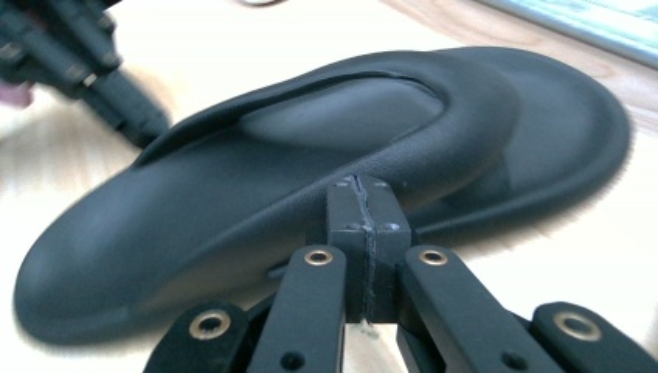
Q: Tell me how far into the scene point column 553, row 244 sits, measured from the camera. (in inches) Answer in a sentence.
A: Point column 553, row 244 sits 5.3 in from the camera.
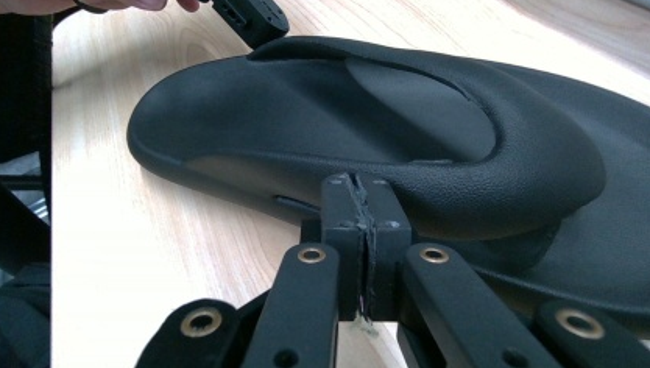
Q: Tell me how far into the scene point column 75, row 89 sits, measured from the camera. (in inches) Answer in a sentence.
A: Point column 75, row 89 sits 11.2 in from the camera.
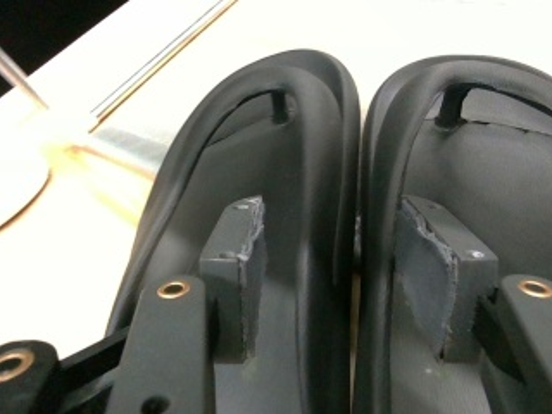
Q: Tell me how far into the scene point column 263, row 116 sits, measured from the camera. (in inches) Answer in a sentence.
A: Point column 263, row 116 sits 8.1 in from the camera.
